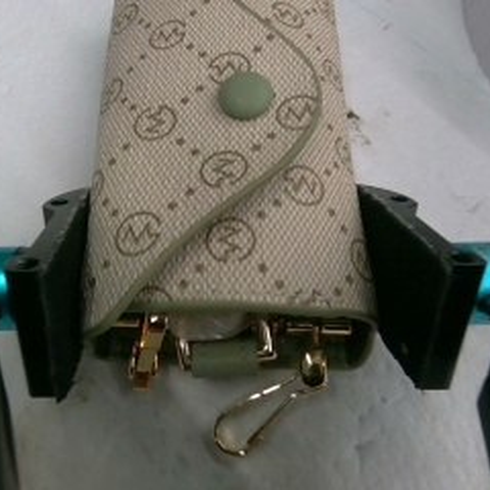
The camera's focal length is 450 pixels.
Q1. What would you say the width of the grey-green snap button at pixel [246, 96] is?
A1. 1.0 cm

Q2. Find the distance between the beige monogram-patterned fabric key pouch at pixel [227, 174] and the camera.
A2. 7.5 cm, roughly.

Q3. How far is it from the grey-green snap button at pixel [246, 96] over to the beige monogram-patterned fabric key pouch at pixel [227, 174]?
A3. The distance is about 1.6 cm.

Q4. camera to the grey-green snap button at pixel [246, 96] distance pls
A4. The depth is 8.0 cm.

